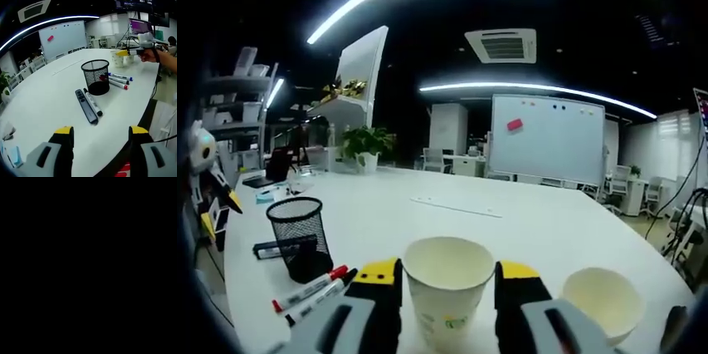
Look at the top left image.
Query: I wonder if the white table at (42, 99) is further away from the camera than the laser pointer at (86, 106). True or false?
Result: true
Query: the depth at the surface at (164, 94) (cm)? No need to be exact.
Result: ~92 centimetres
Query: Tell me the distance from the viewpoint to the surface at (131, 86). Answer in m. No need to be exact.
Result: ~0.26 metres
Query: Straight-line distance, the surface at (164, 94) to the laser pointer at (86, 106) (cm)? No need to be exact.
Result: ~158 centimetres
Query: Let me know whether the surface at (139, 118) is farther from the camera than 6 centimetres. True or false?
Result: true
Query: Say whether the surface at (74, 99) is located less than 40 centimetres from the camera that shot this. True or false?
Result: true
